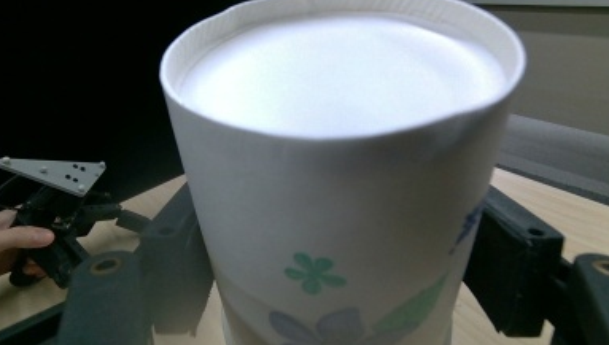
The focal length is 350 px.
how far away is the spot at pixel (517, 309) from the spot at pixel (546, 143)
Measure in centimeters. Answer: That's roughly 170.2 cm.
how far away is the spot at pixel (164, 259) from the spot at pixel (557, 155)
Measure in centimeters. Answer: That's roughly 175.0 cm.
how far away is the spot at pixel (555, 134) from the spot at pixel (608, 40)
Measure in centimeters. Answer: That's roughly 38.5 cm.
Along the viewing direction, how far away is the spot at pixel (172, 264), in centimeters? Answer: That's 6.9 cm.
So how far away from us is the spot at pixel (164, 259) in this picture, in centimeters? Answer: That's 6.8 cm.
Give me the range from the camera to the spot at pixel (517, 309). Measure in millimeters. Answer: Close to 73 mm.
